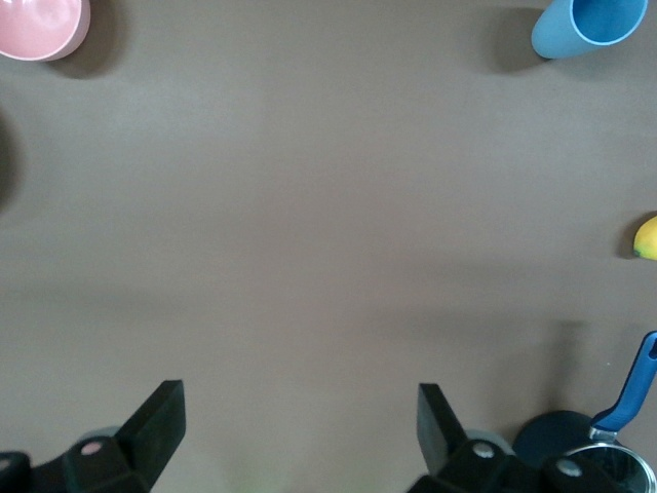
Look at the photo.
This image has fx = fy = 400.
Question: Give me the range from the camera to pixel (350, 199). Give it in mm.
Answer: The depth is 536 millimetres.

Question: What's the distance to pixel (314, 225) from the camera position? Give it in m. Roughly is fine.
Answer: Approximately 0.54 metres.

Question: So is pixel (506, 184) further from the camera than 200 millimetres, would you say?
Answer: Yes.

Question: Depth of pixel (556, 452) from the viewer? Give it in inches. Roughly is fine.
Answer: Around 21 inches.

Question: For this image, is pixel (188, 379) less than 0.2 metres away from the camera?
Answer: No.

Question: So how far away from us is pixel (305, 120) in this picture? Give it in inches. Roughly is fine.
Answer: Its depth is about 20 inches.

